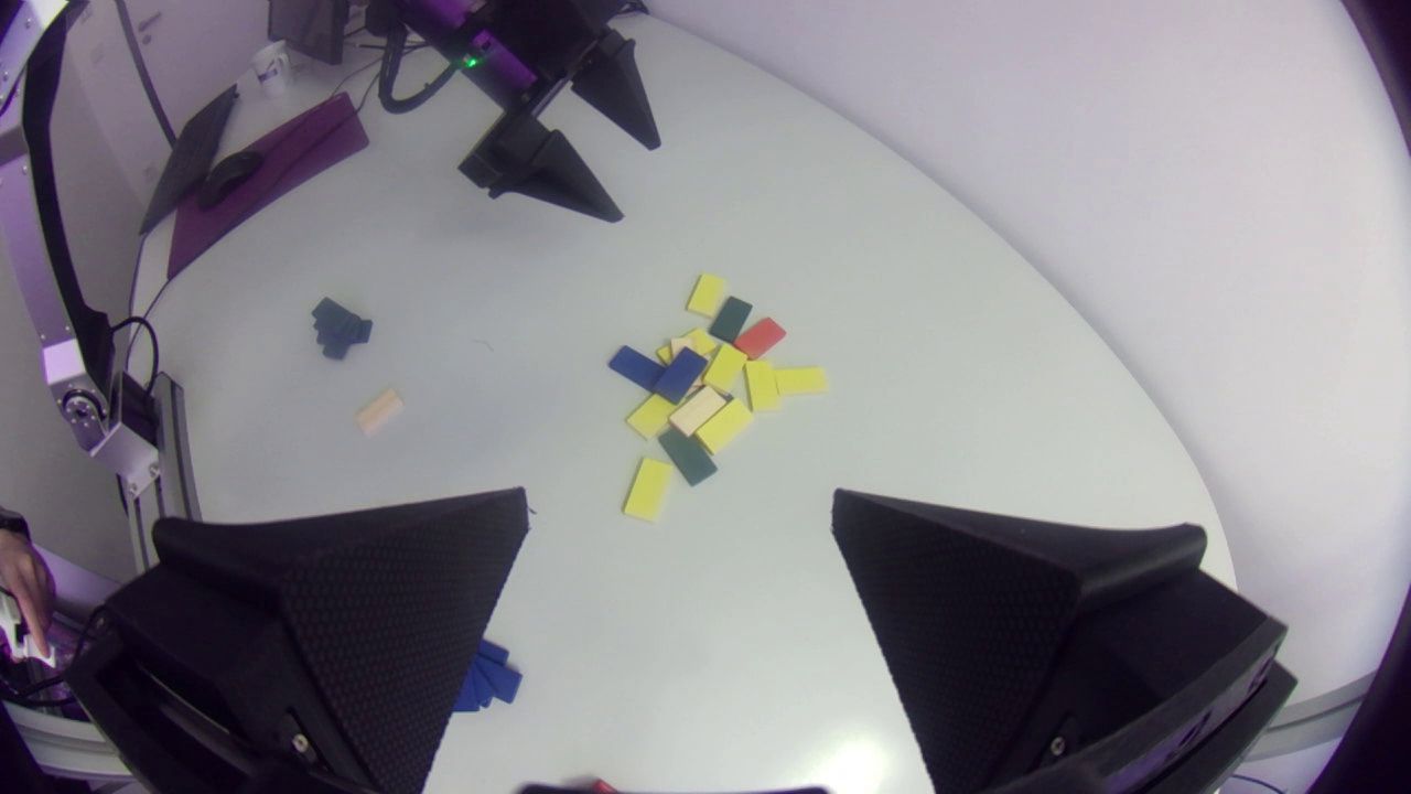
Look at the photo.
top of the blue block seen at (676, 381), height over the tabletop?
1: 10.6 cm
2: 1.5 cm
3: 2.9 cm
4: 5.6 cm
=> 2
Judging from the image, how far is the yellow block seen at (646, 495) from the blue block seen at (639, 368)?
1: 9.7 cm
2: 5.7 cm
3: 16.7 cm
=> 1
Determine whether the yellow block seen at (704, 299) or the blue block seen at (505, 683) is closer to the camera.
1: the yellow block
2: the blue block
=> 2
